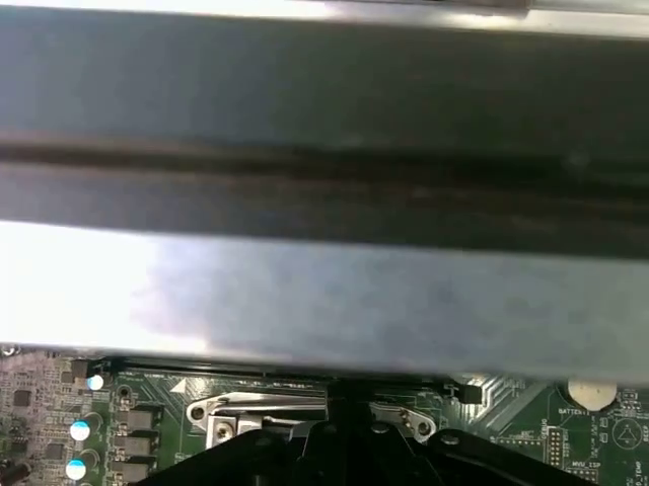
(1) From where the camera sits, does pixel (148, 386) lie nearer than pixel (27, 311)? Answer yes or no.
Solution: No
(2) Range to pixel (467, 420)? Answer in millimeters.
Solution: Approximately 169mm
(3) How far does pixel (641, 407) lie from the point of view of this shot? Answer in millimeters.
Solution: Approximately 169mm
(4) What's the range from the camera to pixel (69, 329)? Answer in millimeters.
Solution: Approximately 122mm
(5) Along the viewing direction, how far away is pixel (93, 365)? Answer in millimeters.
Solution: Approximately 163mm
